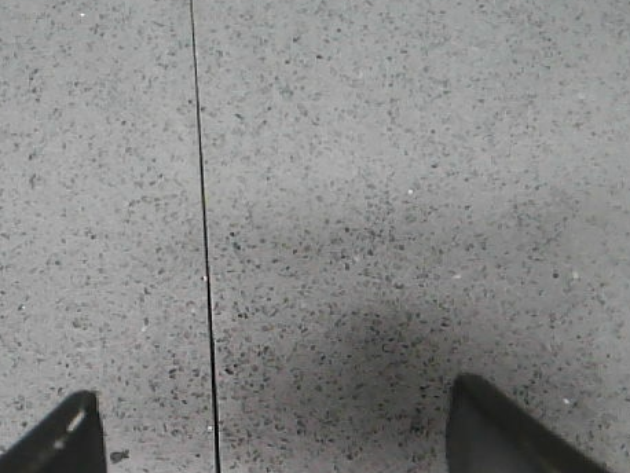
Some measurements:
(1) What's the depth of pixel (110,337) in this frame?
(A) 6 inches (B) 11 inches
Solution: B
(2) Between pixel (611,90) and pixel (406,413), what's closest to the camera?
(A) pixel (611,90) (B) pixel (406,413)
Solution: B
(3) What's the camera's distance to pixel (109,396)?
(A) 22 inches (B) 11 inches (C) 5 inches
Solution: B
